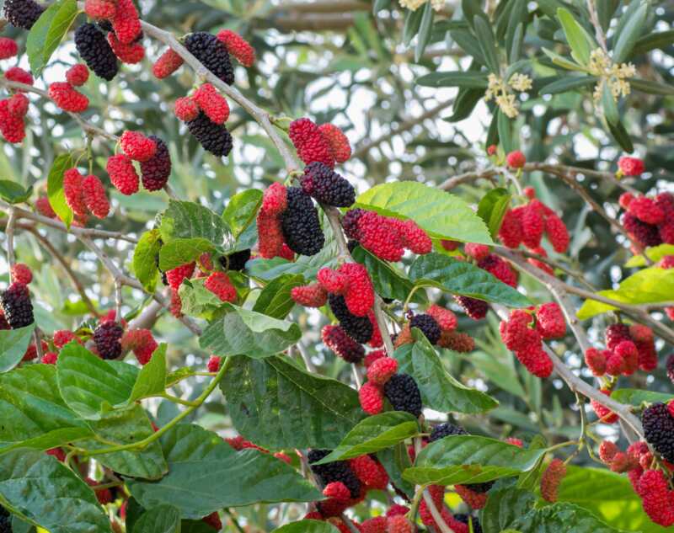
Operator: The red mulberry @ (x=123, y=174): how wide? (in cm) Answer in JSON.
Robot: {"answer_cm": 1.0}
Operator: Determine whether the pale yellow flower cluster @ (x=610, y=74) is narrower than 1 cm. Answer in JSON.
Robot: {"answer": false}
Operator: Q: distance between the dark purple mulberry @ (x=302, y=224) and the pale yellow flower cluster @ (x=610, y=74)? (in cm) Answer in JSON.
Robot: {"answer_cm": 28.0}
